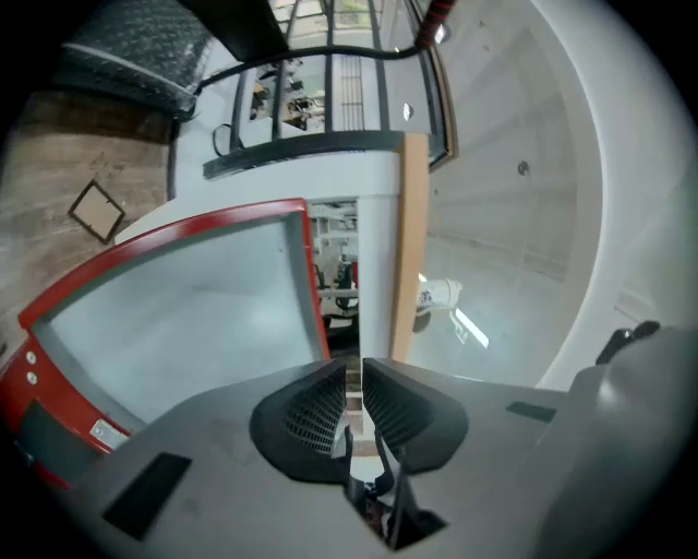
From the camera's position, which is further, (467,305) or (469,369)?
(467,305)

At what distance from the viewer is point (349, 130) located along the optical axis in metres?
0.41

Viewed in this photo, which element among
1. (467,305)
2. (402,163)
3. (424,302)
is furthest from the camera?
(467,305)

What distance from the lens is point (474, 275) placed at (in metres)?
3.41

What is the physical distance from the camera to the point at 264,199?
0.18m

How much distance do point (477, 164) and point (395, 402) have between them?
475.4 cm

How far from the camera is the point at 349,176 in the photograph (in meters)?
0.17

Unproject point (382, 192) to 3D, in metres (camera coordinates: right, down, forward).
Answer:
(0.033, -0.096, 0.173)

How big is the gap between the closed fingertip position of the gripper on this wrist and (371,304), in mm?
122

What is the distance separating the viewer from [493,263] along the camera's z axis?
279.7cm

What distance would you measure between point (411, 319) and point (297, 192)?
22.0 cm

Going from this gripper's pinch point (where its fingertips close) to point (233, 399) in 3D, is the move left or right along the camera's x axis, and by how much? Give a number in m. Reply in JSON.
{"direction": "left", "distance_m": 0.060}

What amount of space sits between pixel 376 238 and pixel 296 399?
0.17 m

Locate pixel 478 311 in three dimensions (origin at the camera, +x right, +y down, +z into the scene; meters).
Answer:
(2.853, 0.764, 3.205)

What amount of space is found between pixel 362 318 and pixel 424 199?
0.586ft

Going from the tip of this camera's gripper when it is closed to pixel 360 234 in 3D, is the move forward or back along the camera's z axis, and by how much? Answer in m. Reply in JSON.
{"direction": "forward", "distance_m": 0.085}

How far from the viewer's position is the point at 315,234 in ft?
7.78

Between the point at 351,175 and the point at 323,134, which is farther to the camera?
the point at 323,134

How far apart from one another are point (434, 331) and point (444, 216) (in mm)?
3433

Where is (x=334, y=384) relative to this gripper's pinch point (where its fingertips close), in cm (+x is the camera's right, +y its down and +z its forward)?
(-2.0, 1.4, -1.7)

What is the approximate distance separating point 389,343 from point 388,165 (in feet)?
0.81

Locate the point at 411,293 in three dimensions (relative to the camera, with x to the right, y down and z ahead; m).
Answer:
(0.075, 0.019, 0.205)

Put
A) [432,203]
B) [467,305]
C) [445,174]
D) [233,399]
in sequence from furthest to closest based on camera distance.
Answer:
[432,203]
[445,174]
[467,305]
[233,399]

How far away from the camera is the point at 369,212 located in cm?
18.3

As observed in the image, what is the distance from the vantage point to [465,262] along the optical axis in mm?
3775

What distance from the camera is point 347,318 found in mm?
1178

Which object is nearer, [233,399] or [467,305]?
[233,399]
